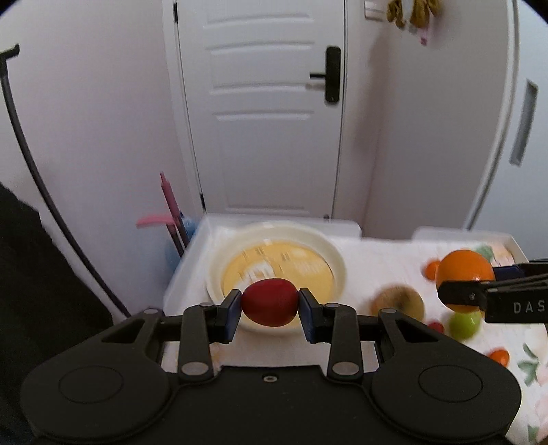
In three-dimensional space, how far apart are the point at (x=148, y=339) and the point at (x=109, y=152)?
The real-world distance between the point at (x=148, y=339) and the point at (x=109, y=152) is approximately 0.863 m.
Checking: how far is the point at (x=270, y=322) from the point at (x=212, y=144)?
The segment joining the point at (x=270, y=322) and the point at (x=212, y=144) has a length of 1.244 m.
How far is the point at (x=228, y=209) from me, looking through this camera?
The estimated depth of the point at (x=228, y=209) from the camera is 1.488 m.
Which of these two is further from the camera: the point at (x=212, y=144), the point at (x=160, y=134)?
Of the point at (x=212, y=144) and the point at (x=160, y=134), the more distant from the viewpoint is the point at (x=212, y=144).
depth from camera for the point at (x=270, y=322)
Seen from the camera, the point at (x=270, y=322) lies at a depth of 0.139 m.
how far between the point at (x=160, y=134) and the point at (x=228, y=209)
The vector from the point at (x=160, y=134) to the point at (x=228, y=209) has a length of 0.618 m.
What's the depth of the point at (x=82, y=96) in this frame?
Looking through the camera, the point at (x=82, y=96) is about 0.510 m away.
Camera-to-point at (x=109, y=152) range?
The camera sees the point at (x=109, y=152) at a depth of 0.698 m.
